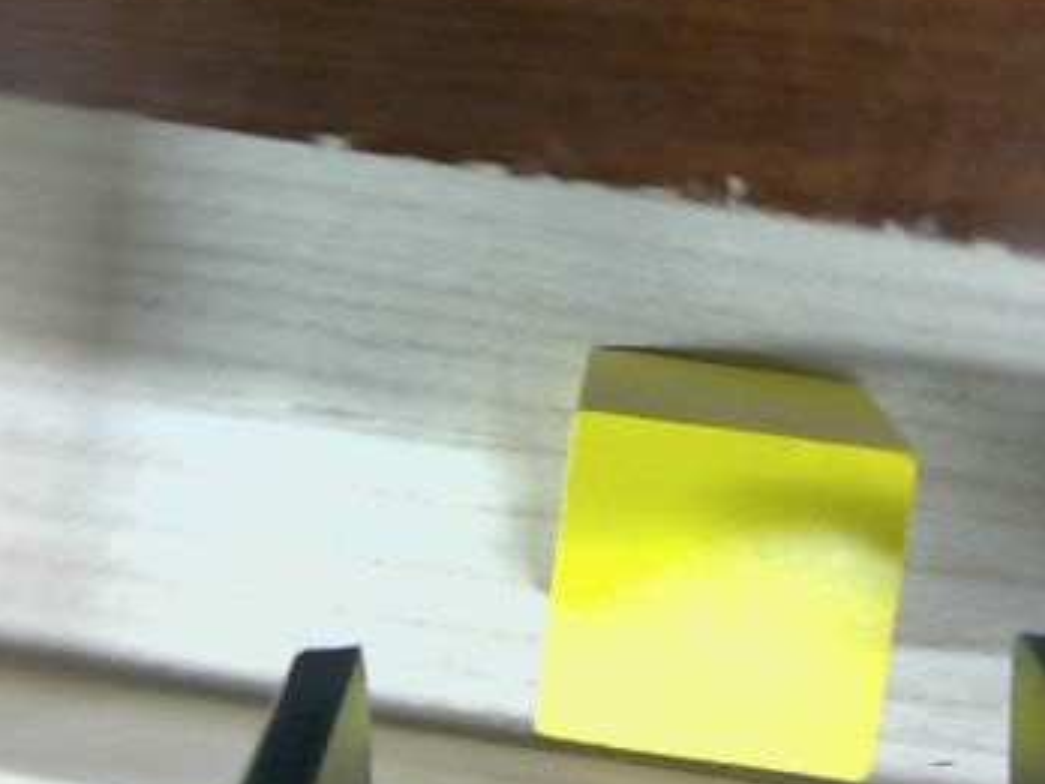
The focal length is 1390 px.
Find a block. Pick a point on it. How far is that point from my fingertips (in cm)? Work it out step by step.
Where the fingertips would meet: at (683, 700), depth ≈ 16.0 cm
Block: at (737, 503), depth ≈ 19.6 cm
Ahead = object depth - fingertip depth = 19.6 - 16.0 = 3.6 cm
Right of the fingertips ≈ 1.0 cm
Down from the fingertips ≈ -1.5 cm
Straight-line distance = √(ahead² + right² + down²) = √(3.6² + 1.0² + (-1.5)²) = 4.0 cm
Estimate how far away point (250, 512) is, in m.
0.252
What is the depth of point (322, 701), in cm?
13.7
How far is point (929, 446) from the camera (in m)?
0.245
